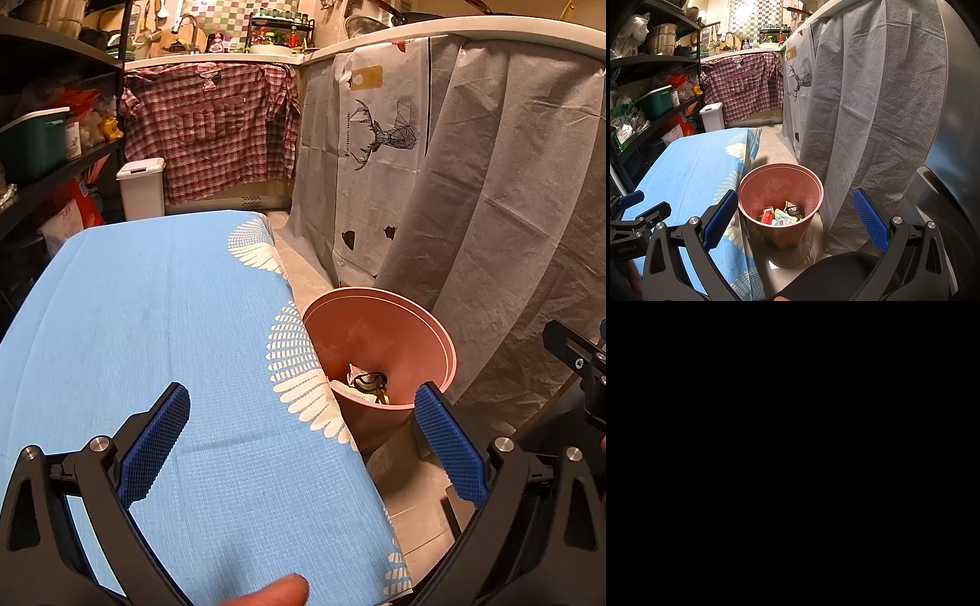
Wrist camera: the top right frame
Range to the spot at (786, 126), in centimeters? 125.9 centimeters
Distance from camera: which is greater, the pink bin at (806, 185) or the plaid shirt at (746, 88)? the plaid shirt
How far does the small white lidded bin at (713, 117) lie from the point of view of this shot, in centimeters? 107.1 centimeters
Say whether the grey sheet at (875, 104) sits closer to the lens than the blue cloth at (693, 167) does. yes
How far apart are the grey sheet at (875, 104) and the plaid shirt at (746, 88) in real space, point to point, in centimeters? 128.4 centimeters
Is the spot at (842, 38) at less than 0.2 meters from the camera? no
